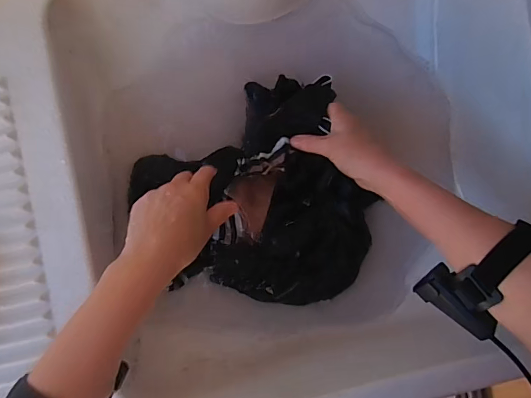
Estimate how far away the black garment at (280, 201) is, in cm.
50.6
